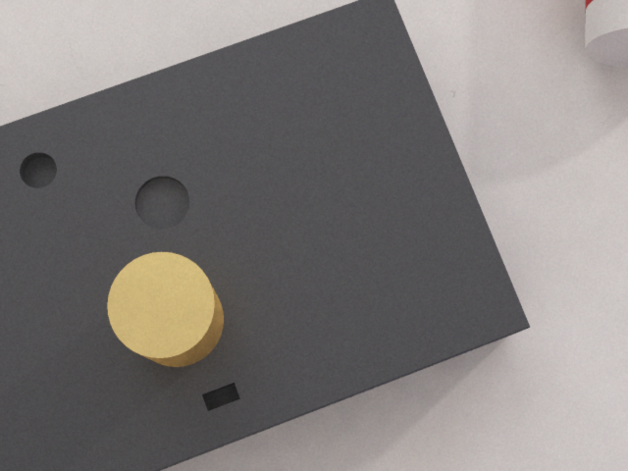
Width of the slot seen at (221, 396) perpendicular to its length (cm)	0.6
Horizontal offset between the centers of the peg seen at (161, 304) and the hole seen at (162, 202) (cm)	4.0
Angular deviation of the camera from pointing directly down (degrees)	10
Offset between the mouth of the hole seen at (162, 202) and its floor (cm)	0.3
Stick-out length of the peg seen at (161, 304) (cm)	4.5
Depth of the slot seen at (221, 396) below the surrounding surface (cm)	1.1
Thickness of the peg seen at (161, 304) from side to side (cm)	3.1
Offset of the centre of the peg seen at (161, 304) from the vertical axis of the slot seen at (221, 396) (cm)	2.9
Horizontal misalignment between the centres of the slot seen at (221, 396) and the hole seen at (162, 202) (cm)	6.8
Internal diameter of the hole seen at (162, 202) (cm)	1.8
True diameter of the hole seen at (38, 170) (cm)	1.3
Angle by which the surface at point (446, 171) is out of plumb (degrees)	90
